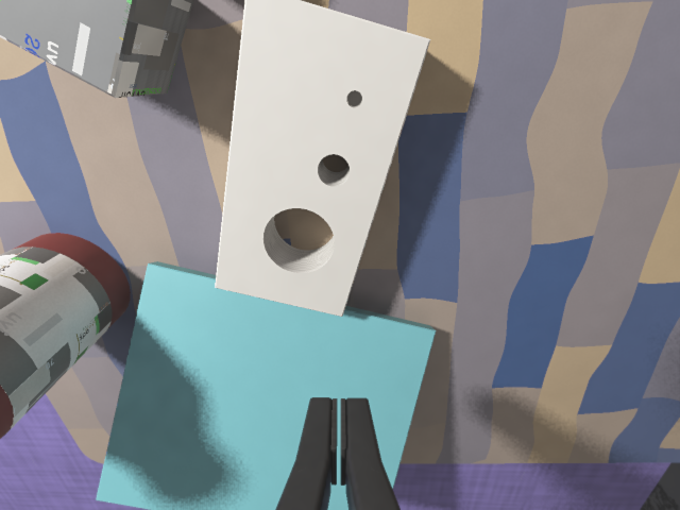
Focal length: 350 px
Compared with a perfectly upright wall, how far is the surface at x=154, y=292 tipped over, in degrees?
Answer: About 67 degrees.
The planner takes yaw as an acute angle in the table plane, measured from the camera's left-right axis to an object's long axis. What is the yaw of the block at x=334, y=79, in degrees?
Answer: About 76 degrees.
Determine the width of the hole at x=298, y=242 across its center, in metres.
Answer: About 0.03 metres.
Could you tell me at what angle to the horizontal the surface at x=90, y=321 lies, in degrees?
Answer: About 90 degrees.
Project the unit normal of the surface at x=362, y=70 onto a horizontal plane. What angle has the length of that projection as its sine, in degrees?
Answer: About 0 degrees.
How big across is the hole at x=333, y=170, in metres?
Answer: About 0.01 metres.
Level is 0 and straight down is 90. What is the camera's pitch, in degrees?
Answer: About 63 degrees.
